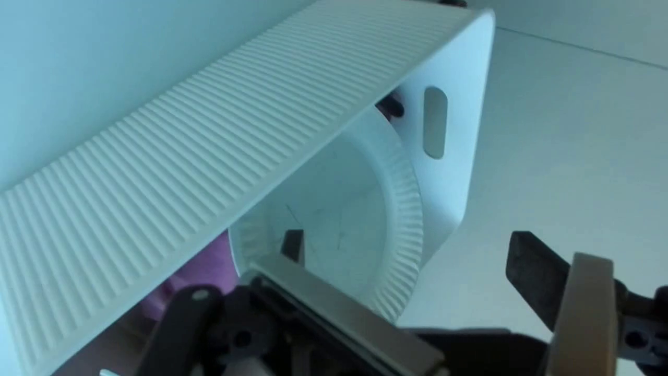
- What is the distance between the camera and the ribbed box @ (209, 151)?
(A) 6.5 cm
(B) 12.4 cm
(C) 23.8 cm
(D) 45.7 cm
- (C) 23.8 cm
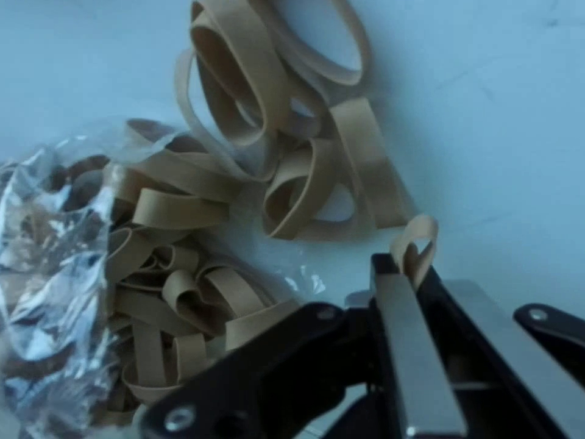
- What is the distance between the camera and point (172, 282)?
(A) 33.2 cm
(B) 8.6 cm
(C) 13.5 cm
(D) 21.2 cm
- (D) 21.2 cm
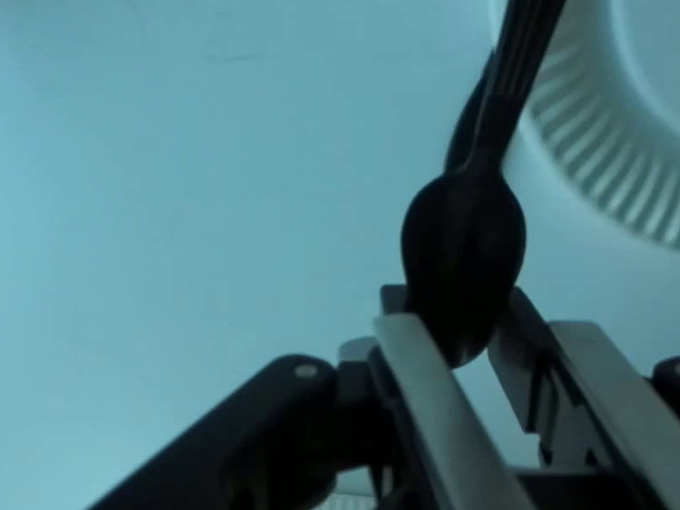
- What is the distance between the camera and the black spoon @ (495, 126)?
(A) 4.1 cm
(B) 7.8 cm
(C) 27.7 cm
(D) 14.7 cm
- (D) 14.7 cm
